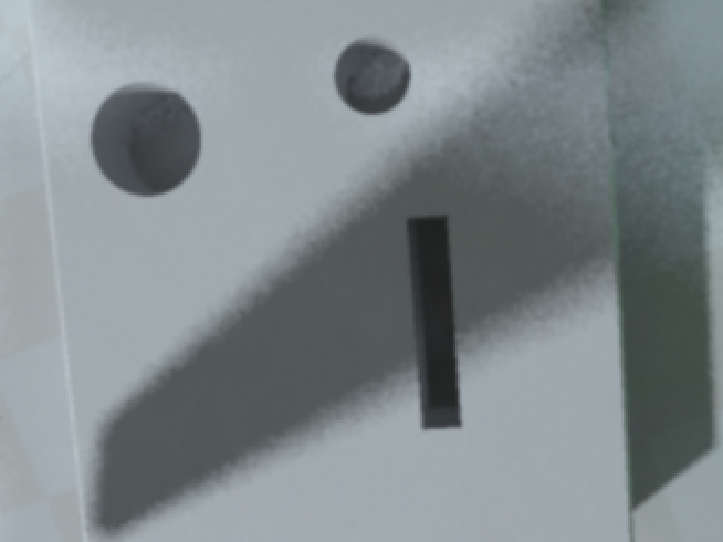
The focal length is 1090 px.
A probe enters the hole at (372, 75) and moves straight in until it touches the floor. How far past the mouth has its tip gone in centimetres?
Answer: 1
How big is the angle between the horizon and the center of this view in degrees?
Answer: 83
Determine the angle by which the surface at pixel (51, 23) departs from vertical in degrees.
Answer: 90
